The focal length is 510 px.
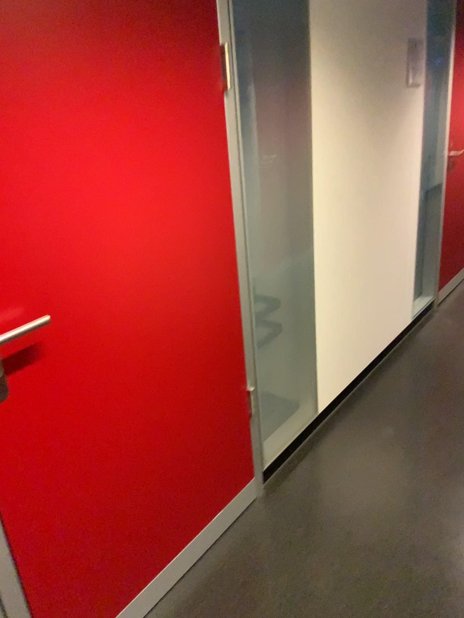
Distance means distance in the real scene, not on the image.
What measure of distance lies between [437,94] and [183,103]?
2429 millimetres

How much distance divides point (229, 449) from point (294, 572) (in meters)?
0.46

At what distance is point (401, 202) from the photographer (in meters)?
2.87

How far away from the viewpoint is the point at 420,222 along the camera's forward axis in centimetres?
341

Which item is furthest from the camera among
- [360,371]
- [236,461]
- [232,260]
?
[360,371]

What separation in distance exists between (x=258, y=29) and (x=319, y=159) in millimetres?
532

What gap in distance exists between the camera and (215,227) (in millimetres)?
1616

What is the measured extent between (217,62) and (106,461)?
118 cm

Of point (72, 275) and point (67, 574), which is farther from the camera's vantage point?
point (67, 574)

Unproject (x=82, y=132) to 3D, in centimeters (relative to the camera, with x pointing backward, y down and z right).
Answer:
(-117, -39, -34)

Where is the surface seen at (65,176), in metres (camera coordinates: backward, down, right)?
(-1.15, -0.28, -0.37)

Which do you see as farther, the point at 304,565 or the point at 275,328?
the point at 275,328

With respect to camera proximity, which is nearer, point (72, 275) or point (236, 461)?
point (72, 275)

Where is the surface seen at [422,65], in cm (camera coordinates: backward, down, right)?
(-285, -132, 107)

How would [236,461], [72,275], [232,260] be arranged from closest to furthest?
[72,275] → [232,260] → [236,461]

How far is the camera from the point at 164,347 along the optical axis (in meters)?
1.50

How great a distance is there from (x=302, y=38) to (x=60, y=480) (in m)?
1.77

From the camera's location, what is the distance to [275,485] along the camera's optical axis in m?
2.12

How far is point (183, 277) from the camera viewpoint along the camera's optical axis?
1523 mm

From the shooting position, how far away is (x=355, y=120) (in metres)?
2.30

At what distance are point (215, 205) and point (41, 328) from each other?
69 cm

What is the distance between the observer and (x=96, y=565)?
1417 mm

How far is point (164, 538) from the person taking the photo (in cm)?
165
